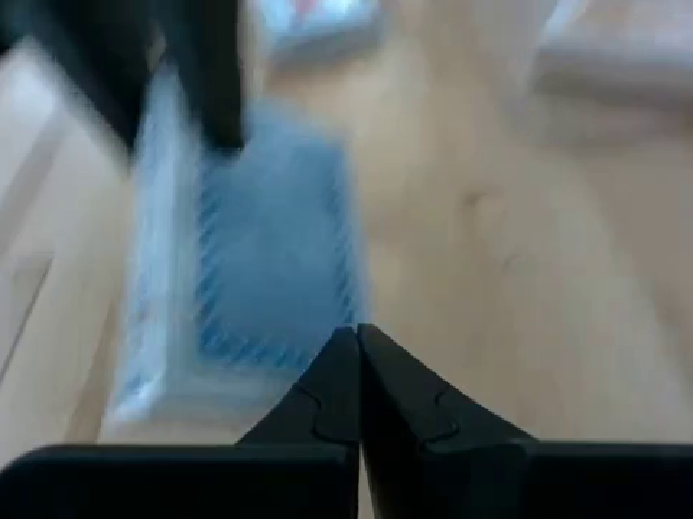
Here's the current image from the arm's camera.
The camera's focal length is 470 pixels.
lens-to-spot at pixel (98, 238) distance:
0.194 m
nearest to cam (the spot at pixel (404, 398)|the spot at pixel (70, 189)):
the spot at pixel (404, 398)
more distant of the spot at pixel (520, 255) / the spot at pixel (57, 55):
the spot at pixel (520, 255)
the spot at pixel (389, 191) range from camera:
0.195 m
